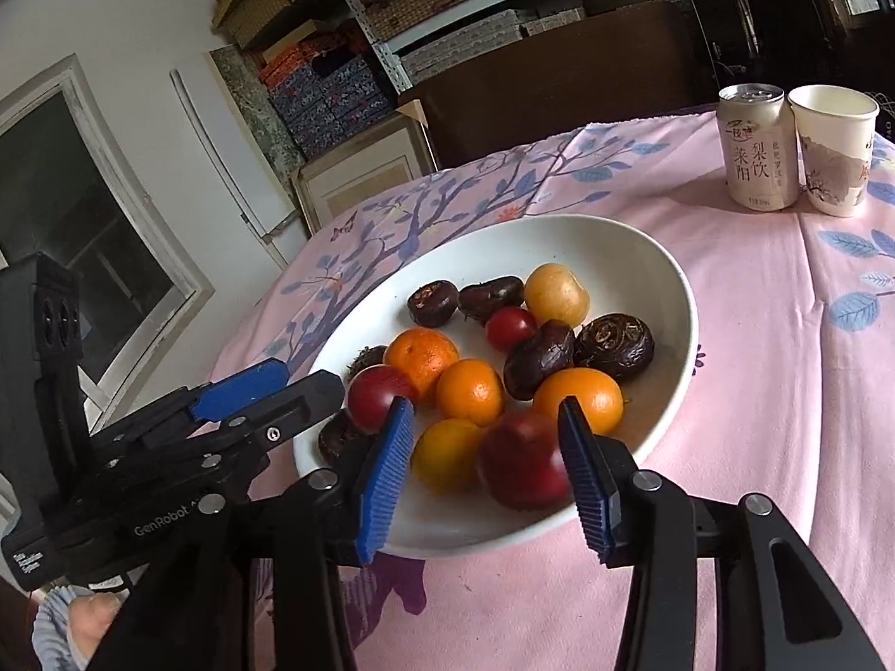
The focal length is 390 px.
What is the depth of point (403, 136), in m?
1.134
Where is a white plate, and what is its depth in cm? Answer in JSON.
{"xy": [627, 272], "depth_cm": 23.5}
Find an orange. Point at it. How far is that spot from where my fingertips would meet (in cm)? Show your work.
Where the fingertips would meet: at (490, 415), depth ≈ 12.9 cm
Orange: at (598, 395), depth ≈ 15.8 cm
Forward = object depth - fingertip depth = 15.8 - 12.9 = 2.9 cm
Right of the fingertips ≈ 4.6 cm
Down from the fingertips ≈ 0.1 cm
Distance = √(forward² + right² + down²) = √(2.9² + 4.6² + 0.1²) = 5.4 cm
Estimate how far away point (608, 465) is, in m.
0.084
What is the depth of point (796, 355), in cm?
15.3
